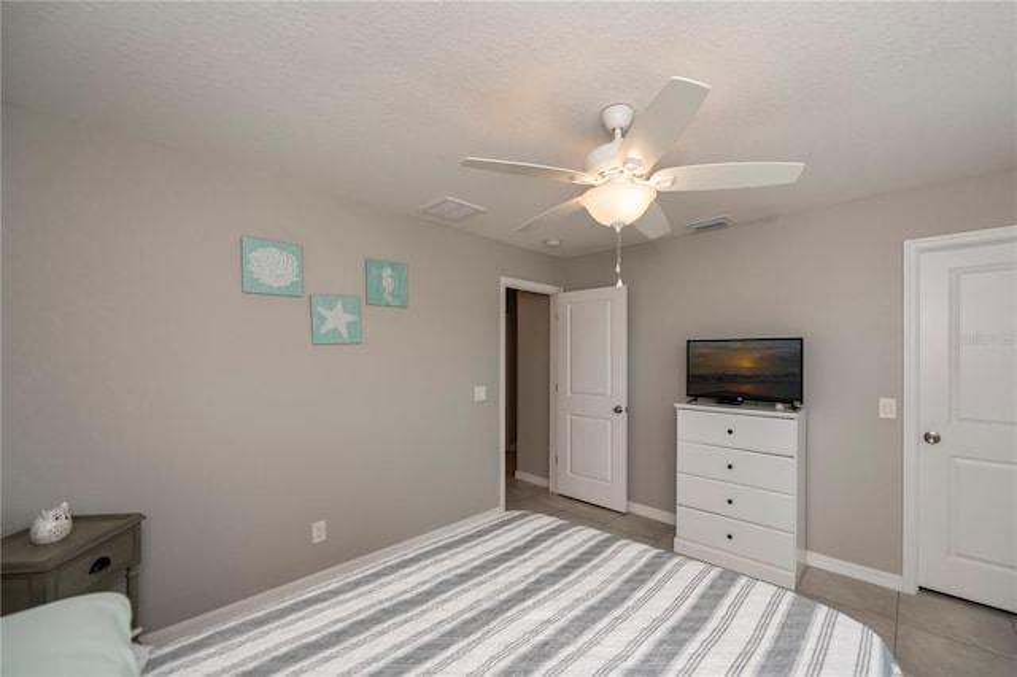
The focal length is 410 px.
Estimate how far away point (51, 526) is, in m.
1.516
